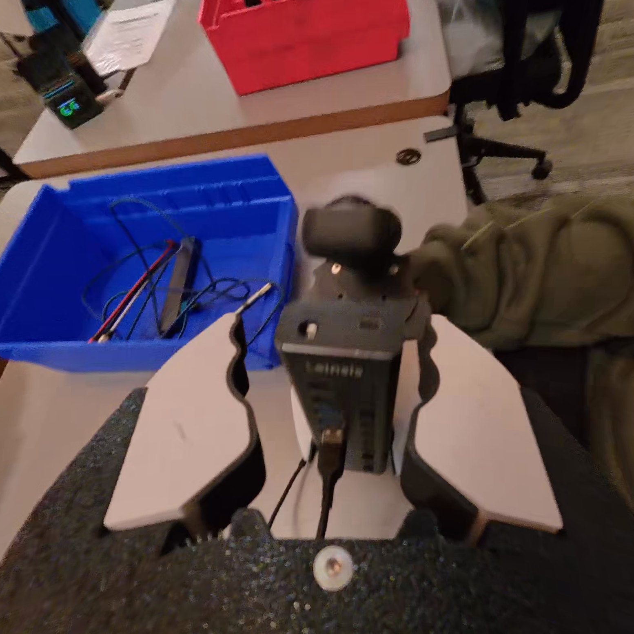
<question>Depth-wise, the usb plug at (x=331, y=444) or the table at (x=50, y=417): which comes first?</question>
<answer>the usb plug</answer>
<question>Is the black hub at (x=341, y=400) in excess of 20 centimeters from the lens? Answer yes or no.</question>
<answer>no</answer>
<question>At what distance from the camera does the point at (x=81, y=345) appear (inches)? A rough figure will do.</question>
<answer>11 inches</answer>
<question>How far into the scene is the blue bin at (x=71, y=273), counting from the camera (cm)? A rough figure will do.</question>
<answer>44 centimeters</answer>
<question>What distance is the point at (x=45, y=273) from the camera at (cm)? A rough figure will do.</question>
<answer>41 centimeters</answer>
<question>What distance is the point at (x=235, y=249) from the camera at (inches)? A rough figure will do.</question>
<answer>17 inches</answer>
